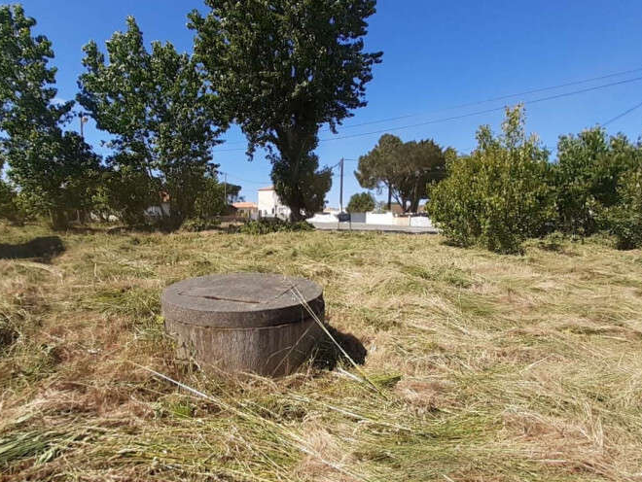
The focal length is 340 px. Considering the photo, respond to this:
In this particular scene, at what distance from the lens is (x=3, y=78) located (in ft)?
39.8

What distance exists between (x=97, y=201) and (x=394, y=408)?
1646 cm

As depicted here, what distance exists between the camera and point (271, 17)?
14.1 m

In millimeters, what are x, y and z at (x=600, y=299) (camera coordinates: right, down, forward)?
(3226, 734, 4392)

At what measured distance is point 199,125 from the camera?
14950mm

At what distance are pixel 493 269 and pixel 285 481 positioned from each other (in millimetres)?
5895

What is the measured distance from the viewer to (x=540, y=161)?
1197 centimetres

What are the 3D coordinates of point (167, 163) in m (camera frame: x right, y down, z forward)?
(-6.77, -3.31, 14.46)

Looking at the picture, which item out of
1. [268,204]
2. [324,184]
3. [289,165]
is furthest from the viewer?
[268,204]

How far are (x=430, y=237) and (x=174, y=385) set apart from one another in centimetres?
1211

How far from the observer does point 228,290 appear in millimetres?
2807

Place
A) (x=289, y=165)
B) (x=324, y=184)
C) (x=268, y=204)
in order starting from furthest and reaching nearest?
1. (x=268, y=204)
2. (x=324, y=184)
3. (x=289, y=165)

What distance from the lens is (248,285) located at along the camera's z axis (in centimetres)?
300

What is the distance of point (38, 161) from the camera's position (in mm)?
12479

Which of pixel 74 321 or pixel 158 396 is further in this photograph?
pixel 74 321

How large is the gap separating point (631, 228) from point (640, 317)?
811cm

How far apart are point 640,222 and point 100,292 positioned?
12.3 meters

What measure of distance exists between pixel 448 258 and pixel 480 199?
257 cm

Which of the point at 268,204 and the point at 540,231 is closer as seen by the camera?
the point at 540,231

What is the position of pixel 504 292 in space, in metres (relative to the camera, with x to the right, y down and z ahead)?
(2.36, 0.73, 4.77)

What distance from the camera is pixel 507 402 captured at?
2200mm

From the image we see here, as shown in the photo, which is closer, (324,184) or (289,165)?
(289,165)

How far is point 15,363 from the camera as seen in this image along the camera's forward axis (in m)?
2.02
